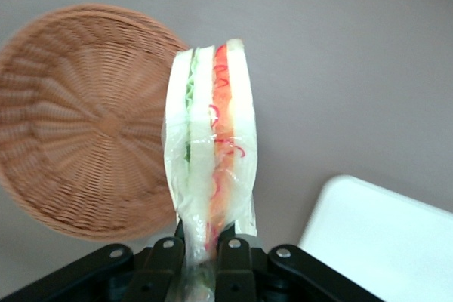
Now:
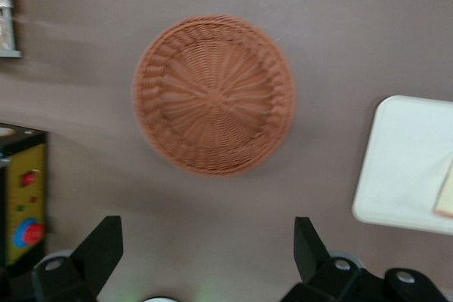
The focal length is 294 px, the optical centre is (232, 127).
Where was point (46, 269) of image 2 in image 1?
on the gripper
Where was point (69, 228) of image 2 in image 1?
out of view
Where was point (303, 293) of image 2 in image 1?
on the gripper
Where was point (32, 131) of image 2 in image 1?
out of view
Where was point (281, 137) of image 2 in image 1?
hidden
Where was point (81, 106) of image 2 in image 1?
out of view
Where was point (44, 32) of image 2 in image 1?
out of view
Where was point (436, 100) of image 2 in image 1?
[397, 191]
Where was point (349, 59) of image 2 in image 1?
[301, 115]
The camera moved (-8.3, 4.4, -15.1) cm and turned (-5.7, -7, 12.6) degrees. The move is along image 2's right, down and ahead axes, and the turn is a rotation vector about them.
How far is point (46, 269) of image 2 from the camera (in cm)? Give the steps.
Same point in image 1: it moves with the camera, so can't triangulate
Estimated depth ≈ 10.1 cm
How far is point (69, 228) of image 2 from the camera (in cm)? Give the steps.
Same point in image 1: out of view, so can't triangulate
Estimated depth ≈ 67.2 cm
